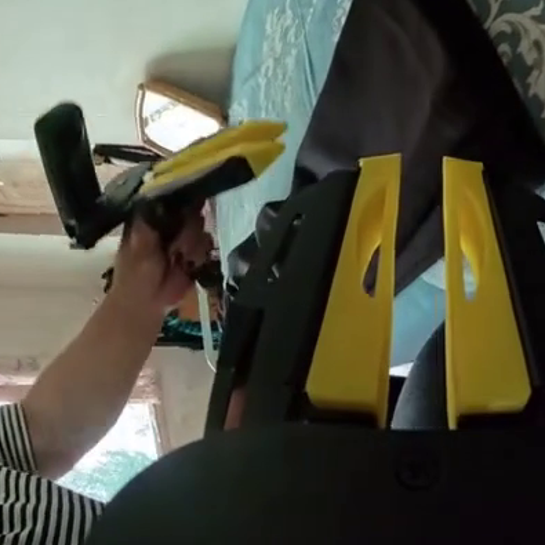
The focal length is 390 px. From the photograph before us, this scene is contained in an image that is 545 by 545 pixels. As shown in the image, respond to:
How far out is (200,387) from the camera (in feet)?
13.995

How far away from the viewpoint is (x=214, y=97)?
5.565ft

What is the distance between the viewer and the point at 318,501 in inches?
2.07

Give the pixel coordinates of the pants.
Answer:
[402,79]

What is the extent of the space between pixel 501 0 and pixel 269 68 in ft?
2.596

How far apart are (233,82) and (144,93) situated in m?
0.420

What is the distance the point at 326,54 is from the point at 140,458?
173.37 inches

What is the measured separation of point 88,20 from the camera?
124.1cm

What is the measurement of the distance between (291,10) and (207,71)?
0.925 meters

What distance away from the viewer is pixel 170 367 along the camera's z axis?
13.895 feet

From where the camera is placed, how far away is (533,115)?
6.86 inches

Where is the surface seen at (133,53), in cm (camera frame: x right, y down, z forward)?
(-62.3, -81.3, 142.2)

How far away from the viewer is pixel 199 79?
62.60 inches

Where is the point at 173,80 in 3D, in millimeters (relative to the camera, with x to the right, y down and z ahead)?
(-478, -782, 1591)

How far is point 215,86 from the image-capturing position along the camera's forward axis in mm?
1631
